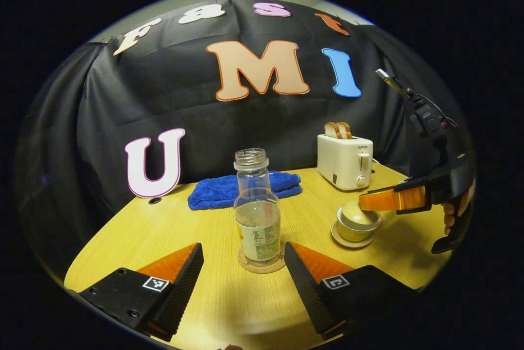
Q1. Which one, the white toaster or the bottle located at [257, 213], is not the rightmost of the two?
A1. The bottle

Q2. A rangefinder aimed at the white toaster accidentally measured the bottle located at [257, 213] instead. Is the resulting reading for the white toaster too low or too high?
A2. Too low

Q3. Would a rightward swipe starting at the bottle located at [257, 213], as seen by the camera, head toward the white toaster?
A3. Yes

